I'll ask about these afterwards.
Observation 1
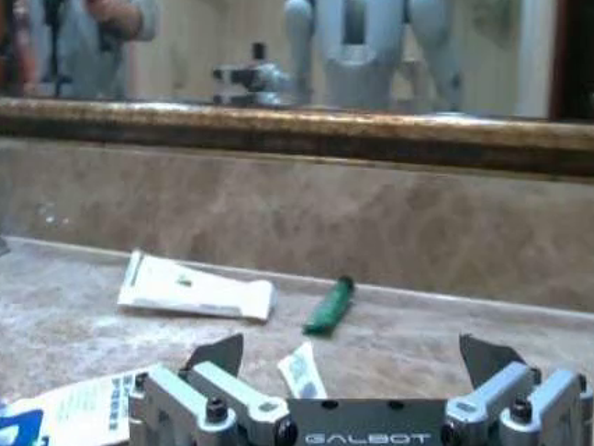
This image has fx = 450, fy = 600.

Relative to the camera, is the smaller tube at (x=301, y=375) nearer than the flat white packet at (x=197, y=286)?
Yes.
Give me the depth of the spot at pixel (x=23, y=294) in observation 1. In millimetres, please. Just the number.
583
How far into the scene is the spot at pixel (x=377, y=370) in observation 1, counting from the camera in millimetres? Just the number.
437
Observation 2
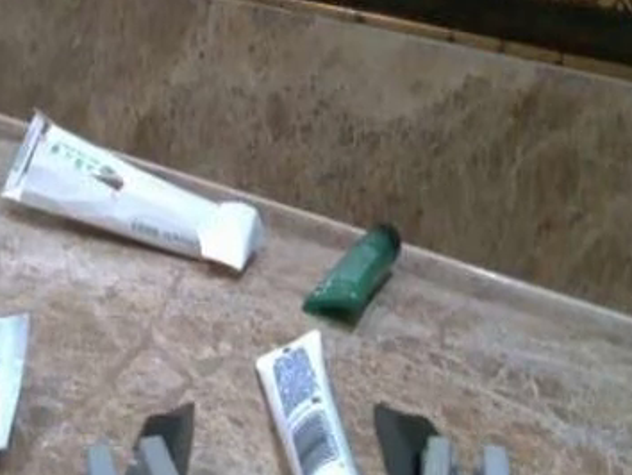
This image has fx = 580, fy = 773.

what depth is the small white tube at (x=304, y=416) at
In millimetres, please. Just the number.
234
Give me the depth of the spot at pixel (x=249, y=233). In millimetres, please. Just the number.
385
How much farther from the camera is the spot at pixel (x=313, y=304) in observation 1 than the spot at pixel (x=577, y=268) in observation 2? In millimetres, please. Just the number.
122
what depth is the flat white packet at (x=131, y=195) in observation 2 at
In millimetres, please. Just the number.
379
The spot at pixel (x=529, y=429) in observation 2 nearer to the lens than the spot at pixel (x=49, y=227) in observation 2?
Yes.
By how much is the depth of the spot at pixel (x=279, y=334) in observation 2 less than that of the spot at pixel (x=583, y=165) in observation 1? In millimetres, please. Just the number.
196
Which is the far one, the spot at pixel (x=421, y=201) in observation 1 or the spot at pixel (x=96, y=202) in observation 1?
spot at pixel (x=96, y=202) in observation 1
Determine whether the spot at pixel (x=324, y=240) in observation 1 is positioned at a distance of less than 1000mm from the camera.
Yes.
